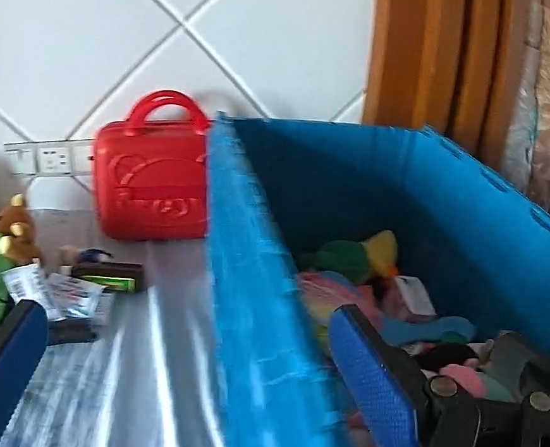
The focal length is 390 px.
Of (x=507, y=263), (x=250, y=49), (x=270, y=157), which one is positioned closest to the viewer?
(x=507, y=263)

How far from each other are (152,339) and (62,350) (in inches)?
5.47

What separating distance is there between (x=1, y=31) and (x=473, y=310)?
1041 millimetres

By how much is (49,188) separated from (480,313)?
3.026 feet

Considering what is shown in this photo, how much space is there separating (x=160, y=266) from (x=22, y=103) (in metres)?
0.47

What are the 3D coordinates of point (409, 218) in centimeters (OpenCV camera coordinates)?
(26.1, -0.7, 72.2)

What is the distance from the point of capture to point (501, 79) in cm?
87.1

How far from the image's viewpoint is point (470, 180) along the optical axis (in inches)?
22.74

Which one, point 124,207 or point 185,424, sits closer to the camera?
point 185,424

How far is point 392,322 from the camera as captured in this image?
535 millimetres

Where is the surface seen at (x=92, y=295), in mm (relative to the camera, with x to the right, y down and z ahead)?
(-291, 122, 576)

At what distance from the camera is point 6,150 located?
0.71m

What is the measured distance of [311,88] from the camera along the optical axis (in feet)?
2.91

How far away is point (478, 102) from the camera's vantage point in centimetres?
88.3

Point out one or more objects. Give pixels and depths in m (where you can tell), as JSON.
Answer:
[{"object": "silvery foil-covered counter", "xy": [123, 404], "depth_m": 0.445}, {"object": "big blue plastic crate", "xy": [268, 341]}]

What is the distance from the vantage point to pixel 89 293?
57.9cm

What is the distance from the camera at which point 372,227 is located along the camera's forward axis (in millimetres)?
774

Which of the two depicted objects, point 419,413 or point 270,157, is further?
point 270,157
